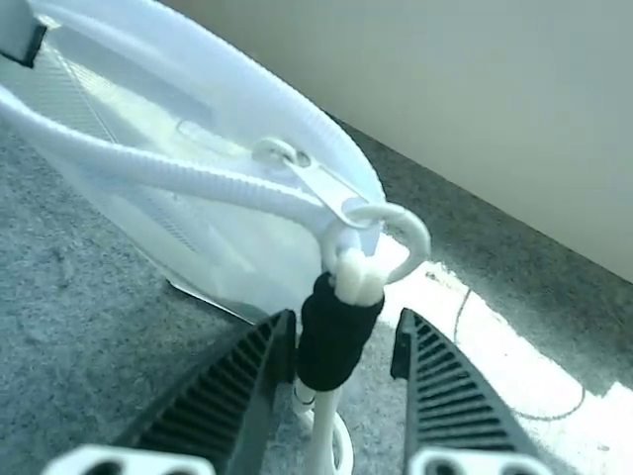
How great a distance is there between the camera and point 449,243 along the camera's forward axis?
1.256 ft

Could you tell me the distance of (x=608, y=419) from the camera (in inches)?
11.44

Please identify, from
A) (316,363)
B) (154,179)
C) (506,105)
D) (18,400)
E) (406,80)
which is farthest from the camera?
(406,80)

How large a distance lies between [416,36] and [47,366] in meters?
0.377

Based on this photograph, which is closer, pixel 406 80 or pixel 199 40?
pixel 199 40

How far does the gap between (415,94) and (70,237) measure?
1.047ft

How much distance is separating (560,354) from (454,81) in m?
0.244

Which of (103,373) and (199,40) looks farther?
(103,373)

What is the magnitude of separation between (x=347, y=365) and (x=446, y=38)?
0.355 m

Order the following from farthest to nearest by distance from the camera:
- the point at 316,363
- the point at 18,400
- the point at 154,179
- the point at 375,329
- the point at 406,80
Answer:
the point at 406,80
the point at 375,329
the point at 18,400
the point at 316,363
the point at 154,179

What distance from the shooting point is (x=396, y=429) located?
0.844 ft

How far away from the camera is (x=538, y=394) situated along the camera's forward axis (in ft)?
0.964

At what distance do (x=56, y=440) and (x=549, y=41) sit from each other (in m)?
0.412

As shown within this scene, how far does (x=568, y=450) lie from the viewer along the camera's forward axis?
26.9 cm

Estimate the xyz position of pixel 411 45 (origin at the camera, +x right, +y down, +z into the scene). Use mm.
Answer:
(77, -176, 409)

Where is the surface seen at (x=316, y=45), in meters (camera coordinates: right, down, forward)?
(-0.013, -0.202, 0.468)

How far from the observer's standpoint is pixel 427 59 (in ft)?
1.333

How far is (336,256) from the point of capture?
100 mm

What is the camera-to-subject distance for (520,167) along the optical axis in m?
0.404

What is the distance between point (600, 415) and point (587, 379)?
0.026 metres

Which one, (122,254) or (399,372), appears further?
(122,254)

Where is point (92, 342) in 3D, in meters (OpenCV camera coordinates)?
(-0.135, 0.060, 0.257)

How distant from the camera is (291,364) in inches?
4.63
